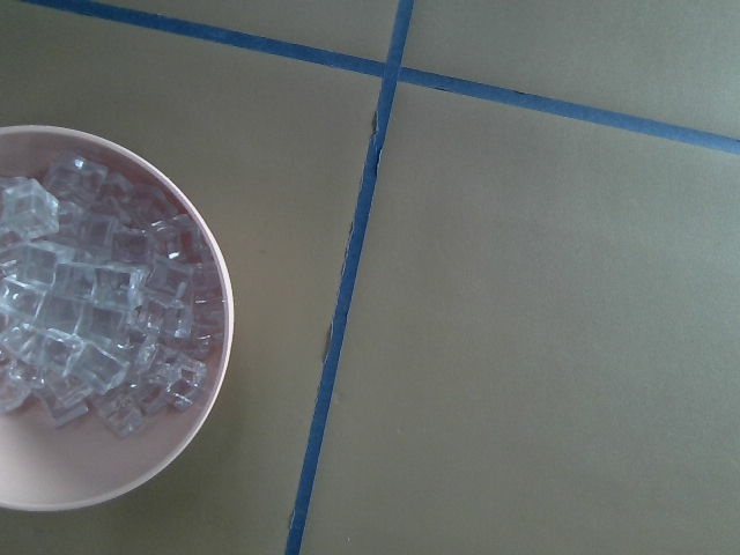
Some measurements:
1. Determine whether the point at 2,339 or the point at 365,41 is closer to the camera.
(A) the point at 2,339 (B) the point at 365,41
(A)
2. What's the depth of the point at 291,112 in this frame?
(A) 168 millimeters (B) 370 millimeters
(B)
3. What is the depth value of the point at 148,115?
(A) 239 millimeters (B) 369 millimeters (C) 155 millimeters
(B)
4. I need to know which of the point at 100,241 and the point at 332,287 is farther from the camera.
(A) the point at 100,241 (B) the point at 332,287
(B)
